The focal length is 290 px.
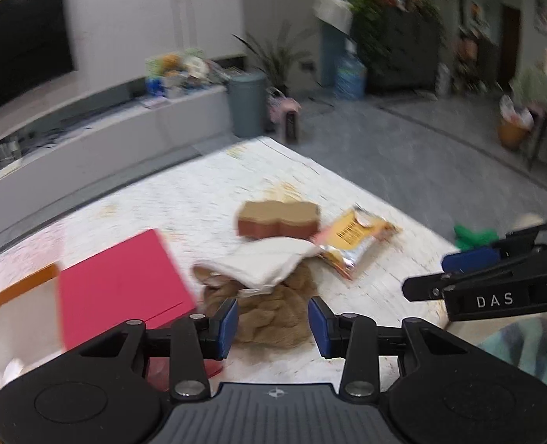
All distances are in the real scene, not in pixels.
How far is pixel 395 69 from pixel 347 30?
669 millimetres

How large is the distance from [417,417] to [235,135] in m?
1.952

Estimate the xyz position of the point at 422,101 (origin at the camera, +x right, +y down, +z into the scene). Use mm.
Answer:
(1559, -1288, 2578)

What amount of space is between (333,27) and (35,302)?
281.9 cm

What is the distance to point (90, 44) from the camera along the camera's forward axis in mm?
1288

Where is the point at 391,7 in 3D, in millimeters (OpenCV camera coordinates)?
(1092, -2032, 2000)

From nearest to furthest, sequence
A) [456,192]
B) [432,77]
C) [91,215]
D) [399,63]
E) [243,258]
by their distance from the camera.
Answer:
[243,258] < [91,215] < [456,192] < [399,63] < [432,77]

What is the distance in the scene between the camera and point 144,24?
4.666 feet

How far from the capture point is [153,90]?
170.4 cm

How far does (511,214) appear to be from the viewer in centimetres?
106.8

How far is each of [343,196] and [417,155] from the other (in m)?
1.303

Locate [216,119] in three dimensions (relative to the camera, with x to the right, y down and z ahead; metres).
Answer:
(-0.383, -0.691, 1.840)

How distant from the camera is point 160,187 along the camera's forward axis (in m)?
0.580

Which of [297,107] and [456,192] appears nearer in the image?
[456,192]

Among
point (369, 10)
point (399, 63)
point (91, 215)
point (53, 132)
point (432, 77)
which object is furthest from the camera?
point (432, 77)

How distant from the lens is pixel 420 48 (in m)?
2.467

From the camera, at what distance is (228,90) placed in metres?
1.712

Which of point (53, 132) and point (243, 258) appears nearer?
point (243, 258)

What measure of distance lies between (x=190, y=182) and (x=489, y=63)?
5.463 m

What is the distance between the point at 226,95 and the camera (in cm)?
178.8

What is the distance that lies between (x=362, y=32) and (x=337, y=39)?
0.248 m

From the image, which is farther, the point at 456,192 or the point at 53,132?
the point at 53,132

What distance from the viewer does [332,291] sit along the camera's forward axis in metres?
0.344
